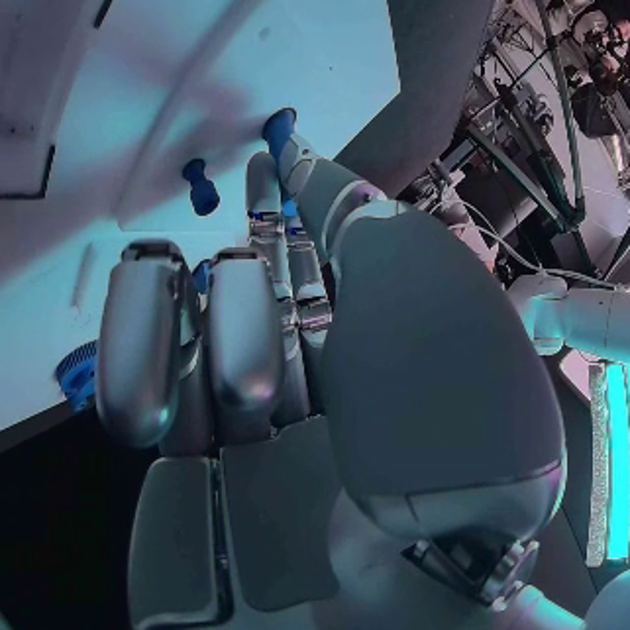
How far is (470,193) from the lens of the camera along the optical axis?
1.200m

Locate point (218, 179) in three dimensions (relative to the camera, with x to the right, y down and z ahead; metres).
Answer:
(-0.058, -0.061, 0.142)

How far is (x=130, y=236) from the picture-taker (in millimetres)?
129

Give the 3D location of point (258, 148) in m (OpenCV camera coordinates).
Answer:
(-0.036, -0.077, 0.141)

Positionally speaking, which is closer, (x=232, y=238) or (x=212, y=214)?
(x=212, y=214)

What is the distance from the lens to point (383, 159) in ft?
1.058

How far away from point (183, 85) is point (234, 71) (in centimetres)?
2.3

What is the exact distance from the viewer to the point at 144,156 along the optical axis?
0.096 metres

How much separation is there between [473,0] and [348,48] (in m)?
0.135

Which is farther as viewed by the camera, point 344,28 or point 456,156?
point 456,156

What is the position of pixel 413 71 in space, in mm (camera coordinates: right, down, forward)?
(82, -169, 177)

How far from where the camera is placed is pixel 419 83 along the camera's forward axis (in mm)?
199

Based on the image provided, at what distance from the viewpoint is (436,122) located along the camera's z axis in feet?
1.065

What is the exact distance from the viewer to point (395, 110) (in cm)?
22.2

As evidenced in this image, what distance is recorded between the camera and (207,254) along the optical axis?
0.207 metres

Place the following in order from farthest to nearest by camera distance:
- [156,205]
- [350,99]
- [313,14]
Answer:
1. [350,99]
2. [156,205]
3. [313,14]

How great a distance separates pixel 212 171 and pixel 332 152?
11.9 centimetres

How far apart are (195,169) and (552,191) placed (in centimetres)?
74.7

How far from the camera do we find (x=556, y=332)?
328 millimetres

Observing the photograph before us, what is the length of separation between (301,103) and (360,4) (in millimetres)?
57

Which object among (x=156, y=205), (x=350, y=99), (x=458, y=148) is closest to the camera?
(x=156, y=205)

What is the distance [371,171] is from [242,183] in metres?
0.230

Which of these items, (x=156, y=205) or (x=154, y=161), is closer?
(x=154, y=161)
